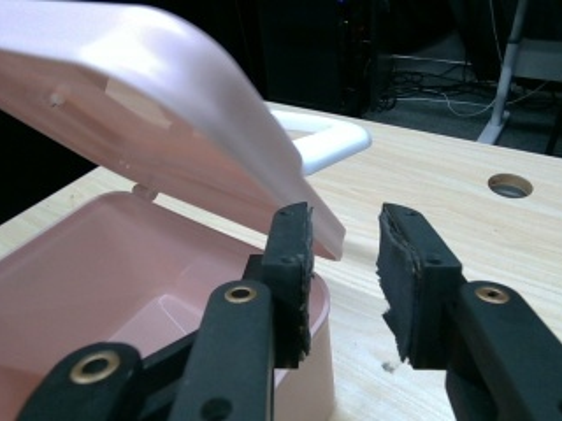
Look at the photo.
pixel x=353, y=300 distance from lens: 35cm
more distant: pixel x=452, y=204 or pixel x=325, y=300: Pixel x=452, y=204
more distant: pixel x=513, y=111 or pixel x=160, y=216: Pixel x=513, y=111
pixel x=529, y=100 range from camera: 179cm
real distance pixel x=452, y=204 to pixel x=401, y=57: 212cm
